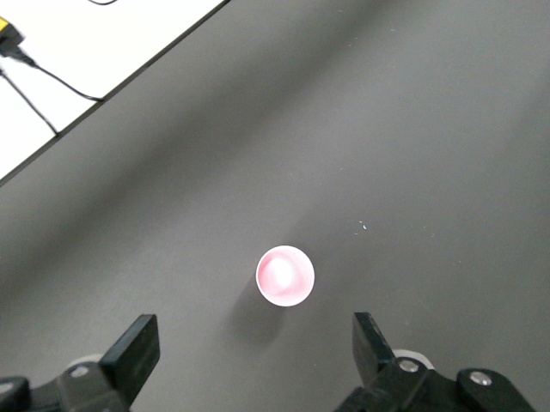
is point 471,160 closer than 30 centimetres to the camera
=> No.
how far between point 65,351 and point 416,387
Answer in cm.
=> 48.1 centimetres.
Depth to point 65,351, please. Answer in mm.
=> 431 millimetres.
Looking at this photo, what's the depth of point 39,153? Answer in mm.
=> 475 millimetres.
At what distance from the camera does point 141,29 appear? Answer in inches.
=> 21.5 inches.
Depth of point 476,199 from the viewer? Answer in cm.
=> 60.6 centimetres.
